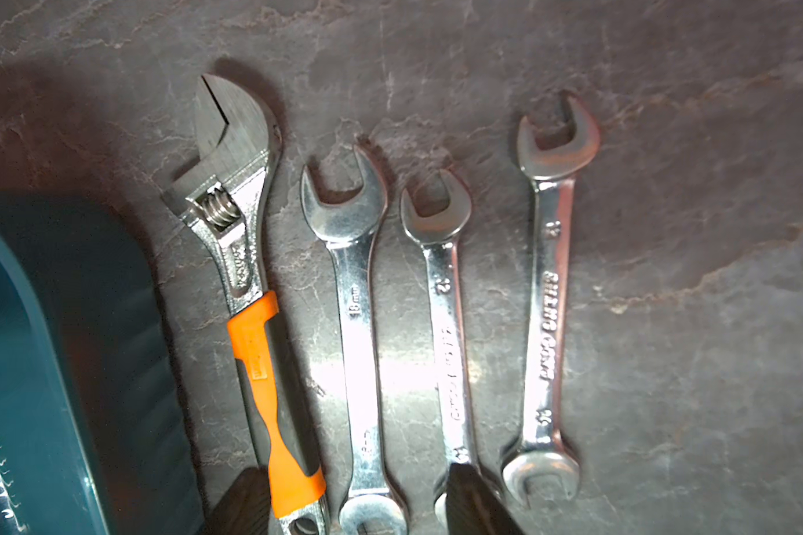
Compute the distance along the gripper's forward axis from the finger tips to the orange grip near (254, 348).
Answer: 72 millimetres.
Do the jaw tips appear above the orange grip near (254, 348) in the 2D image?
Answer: No.
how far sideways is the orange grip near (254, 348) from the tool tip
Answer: Left: 43 millimetres.
